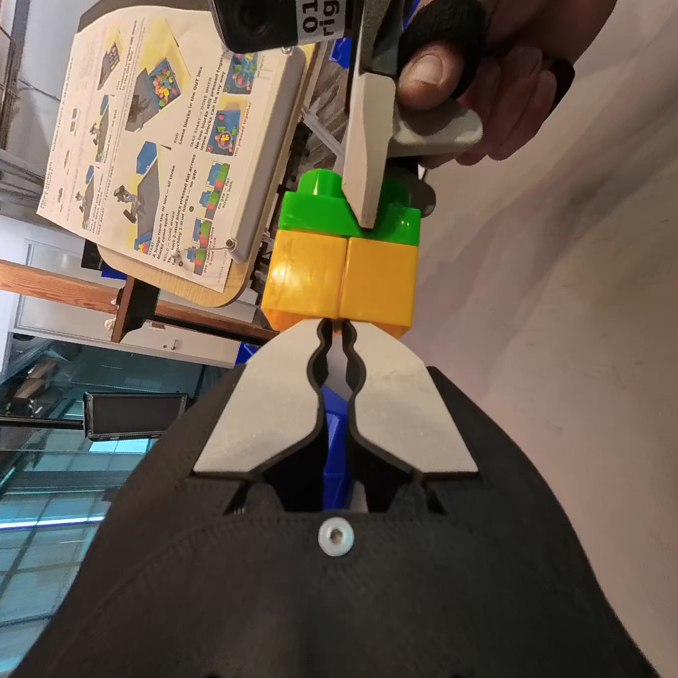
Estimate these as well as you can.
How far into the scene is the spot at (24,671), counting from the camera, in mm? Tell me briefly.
39 mm.
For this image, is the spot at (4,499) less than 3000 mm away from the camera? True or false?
false
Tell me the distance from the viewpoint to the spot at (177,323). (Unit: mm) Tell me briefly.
It's 1845 mm away.
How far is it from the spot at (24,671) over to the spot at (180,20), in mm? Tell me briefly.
Roughly 508 mm in a straight line.
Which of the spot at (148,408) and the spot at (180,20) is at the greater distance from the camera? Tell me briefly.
The spot at (148,408) is further away.
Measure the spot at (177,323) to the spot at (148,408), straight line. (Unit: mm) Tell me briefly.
The distance is about 889 mm.
